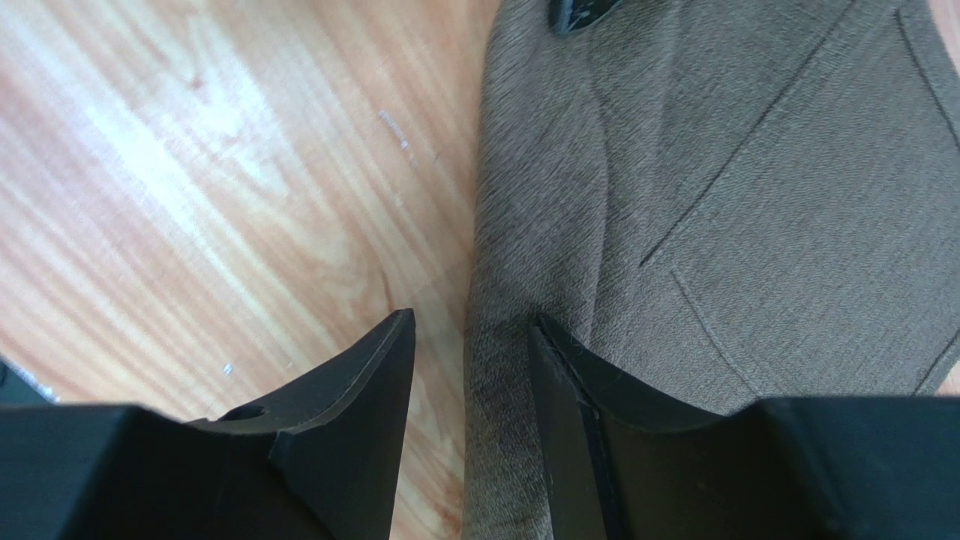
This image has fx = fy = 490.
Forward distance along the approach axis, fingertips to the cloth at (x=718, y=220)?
1.9in.
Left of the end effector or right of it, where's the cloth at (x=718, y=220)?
Right.
